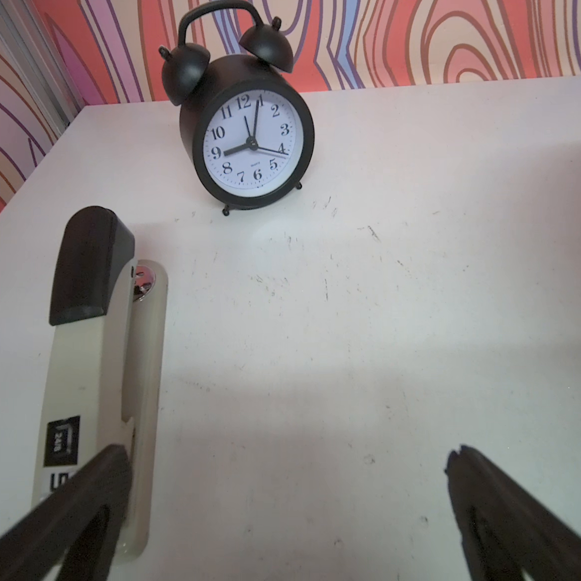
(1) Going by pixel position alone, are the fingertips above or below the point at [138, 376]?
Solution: below
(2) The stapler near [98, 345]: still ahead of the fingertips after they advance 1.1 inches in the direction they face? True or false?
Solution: true
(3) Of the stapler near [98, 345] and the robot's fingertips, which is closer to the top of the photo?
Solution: the stapler near [98, 345]
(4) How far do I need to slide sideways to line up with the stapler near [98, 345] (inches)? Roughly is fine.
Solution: left: 3 inches
